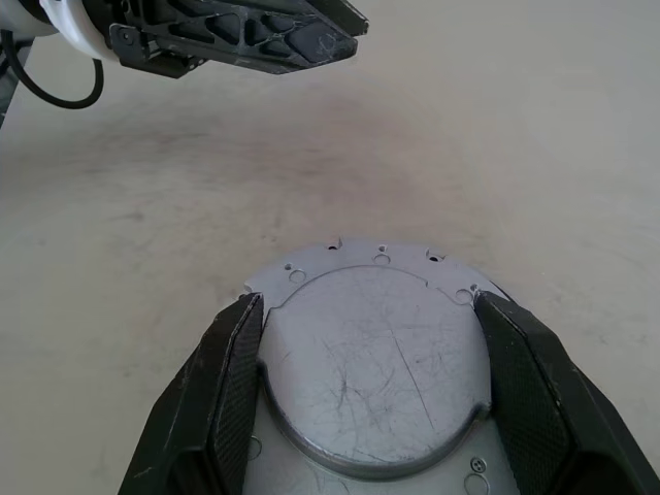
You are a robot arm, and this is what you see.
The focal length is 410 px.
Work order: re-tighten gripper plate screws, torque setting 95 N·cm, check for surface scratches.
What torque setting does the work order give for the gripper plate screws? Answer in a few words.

95 N·cm

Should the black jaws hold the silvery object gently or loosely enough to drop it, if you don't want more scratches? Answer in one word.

Gently

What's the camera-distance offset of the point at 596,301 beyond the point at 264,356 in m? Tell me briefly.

Close to 0.043 m.

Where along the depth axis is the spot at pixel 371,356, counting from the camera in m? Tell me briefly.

Looks like 0.094 m.

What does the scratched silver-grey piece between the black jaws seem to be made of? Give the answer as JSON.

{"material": "metal"}

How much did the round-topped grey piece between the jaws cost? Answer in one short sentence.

I can't tell its price from the photo.

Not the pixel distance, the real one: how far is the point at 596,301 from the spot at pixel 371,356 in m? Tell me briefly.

Approximately 0.094 m.

